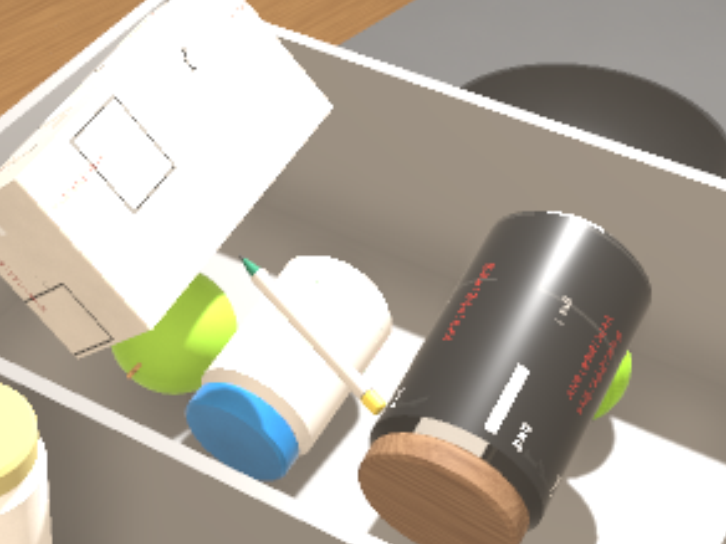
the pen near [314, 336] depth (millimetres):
732
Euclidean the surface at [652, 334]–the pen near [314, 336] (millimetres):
224
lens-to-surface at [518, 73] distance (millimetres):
1006
